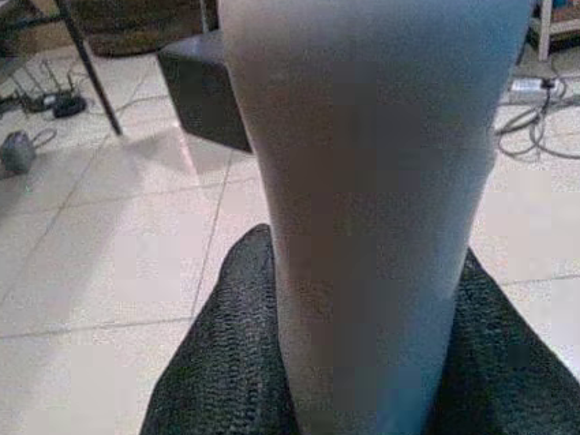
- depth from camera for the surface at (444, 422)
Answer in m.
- 0.068 m
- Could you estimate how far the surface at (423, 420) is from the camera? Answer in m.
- 0.065 m
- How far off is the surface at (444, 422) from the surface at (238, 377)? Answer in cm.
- 2.7 cm
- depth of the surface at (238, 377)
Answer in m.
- 0.059 m
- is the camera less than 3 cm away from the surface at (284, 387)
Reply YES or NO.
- NO
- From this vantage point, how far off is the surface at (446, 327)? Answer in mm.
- 59 mm
